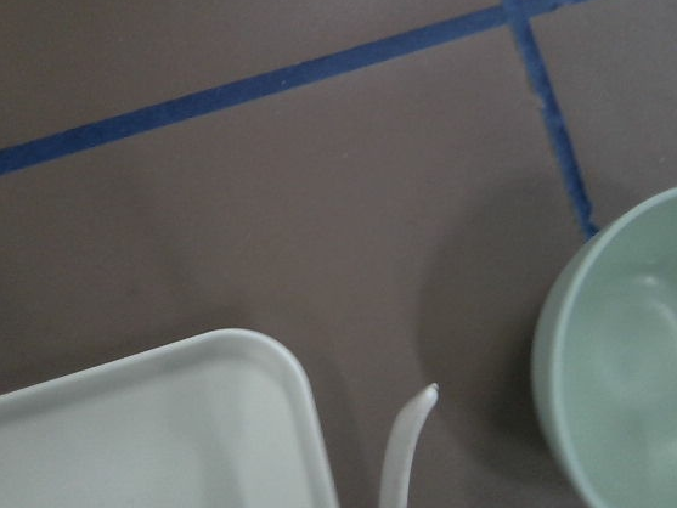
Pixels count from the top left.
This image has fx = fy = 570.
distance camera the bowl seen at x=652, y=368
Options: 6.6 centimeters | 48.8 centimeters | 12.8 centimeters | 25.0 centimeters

25.0 centimeters

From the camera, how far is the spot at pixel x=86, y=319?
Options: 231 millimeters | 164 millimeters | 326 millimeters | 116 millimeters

231 millimeters

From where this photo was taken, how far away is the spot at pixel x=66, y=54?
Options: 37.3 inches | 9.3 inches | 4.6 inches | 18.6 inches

9.3 inches

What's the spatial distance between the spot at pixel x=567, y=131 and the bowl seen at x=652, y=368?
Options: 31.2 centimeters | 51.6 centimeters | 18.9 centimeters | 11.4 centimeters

11.4 centimeters

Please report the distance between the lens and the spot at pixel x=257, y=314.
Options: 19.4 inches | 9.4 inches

9.4 inches

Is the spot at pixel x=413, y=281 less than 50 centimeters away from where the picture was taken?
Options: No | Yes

Yes

